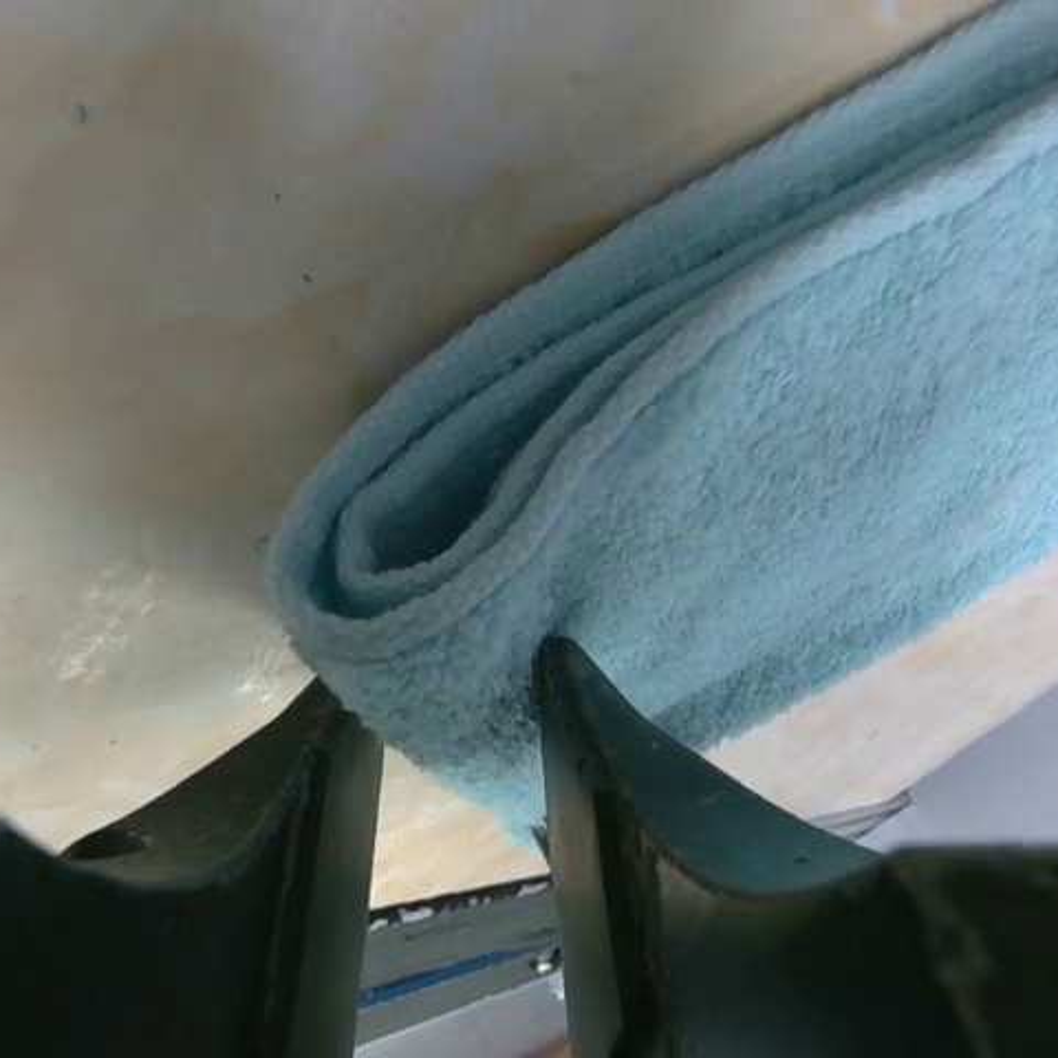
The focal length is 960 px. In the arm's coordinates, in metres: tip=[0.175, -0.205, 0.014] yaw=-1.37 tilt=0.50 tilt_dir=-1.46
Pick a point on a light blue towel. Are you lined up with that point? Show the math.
Light blue towel: at (1015, 285)
Spot straight below the gripper: (456, 652)
Error right in the picture: about 0.092 m
Error up in the picture: about 0.040 m
Picture right, in the arm's axes = (cos(yaw), sin(yaw)) = (cos(-1.37), sin(-1.37)) = (0.199, -0.980)
Picture up, in the arm's axes = (-sin(yaw), cos(yaw)) = (0.980, 0.199)
Move = error right * picture right + error up * picture up = 0.092 * (0.199, -0.980) + 0.040 * (0.980, 0.199) = (0.058, -0.082) m
Target = tip + move = (0.175, -0.205) + (0.058, -0.082) = (0.233, -0.287) m
Length of the move = sqrt(0.058^2 + (-0.082)^2) = 0.100 m
Lined up (within 0.02 m)? 0.100 >= 0.02, so no
